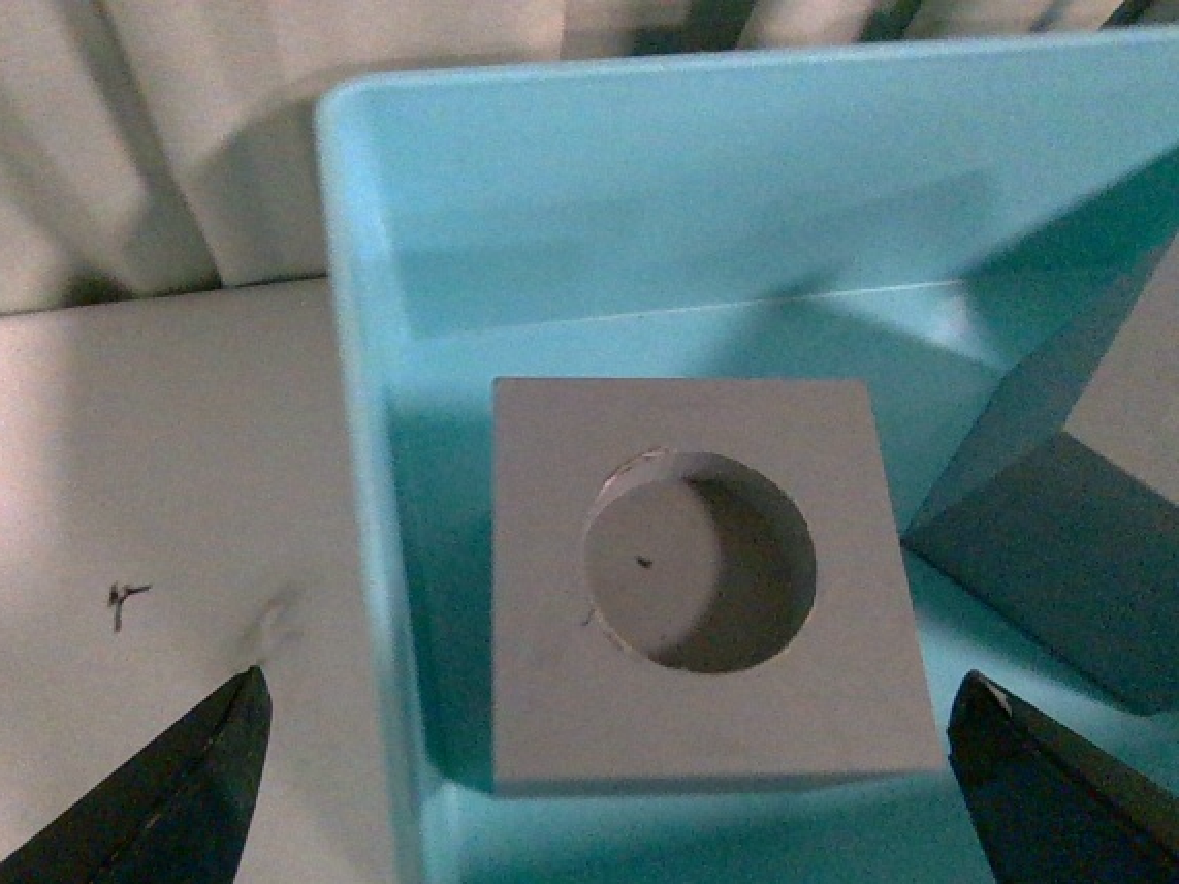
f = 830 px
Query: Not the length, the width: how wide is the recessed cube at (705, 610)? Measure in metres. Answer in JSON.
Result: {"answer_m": 0.088}
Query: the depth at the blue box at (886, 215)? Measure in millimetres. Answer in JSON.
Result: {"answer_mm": 279}
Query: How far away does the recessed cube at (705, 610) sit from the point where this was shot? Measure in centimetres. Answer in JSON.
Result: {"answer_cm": 18.0}
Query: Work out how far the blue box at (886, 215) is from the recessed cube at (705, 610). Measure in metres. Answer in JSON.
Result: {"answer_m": 0.179}
